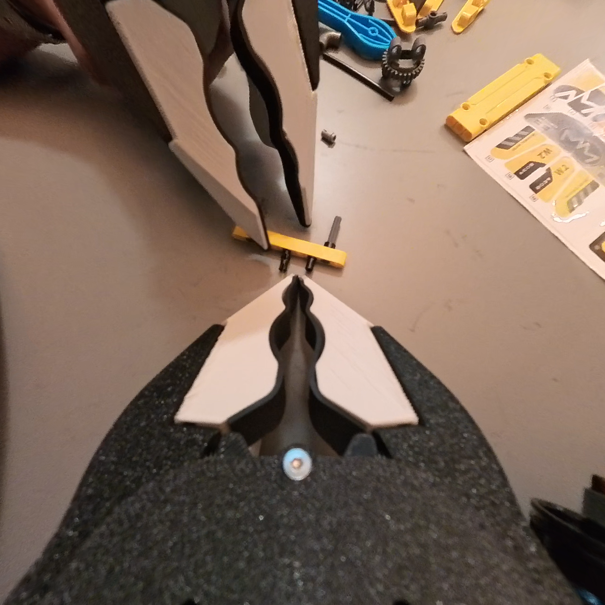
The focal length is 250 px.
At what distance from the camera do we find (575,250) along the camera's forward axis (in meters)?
0.158

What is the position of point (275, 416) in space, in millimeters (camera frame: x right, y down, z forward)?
(-8, 32, 72)

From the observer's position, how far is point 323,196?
0.555 feet

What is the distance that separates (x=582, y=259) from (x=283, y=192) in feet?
0.630

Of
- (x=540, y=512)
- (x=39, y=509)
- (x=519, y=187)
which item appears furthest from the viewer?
(x=519, y=187)

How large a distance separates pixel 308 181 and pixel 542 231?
153 millimetres

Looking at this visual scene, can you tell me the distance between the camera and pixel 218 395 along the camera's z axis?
70 millimetres

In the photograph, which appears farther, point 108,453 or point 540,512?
point 540,512

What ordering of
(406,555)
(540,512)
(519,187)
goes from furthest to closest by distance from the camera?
(519,187) → (540,512) → (406,555)

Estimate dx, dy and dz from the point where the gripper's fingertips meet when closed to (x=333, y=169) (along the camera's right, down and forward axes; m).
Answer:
(0.021, -0.076, 0.021)

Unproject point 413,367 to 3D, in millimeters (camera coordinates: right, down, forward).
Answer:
(35, 20, 79)

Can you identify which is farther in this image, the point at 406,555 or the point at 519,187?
the point at 519,187

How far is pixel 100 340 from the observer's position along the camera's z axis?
0.149 meters

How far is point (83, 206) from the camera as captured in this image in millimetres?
168

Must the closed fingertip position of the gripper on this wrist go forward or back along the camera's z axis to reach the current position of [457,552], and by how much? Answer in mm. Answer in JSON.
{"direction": "back", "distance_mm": 112}

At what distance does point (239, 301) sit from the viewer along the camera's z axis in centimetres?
15.4

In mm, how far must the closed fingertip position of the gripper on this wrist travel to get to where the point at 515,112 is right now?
197

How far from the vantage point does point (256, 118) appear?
0.156m

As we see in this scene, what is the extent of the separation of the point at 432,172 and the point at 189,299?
0.591 feet

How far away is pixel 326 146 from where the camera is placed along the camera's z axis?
0.178 m

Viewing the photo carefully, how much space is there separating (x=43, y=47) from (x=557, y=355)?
1.384ft

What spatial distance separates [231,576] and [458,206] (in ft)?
0.657

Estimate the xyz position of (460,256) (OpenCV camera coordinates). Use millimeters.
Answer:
(99, -29, 159)

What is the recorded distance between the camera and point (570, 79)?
0.187 m

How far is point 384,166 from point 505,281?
0.107m

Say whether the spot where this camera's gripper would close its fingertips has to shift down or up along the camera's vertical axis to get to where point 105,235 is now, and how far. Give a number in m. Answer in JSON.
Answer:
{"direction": "up", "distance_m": 0.029}

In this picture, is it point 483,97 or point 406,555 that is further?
point 483,97
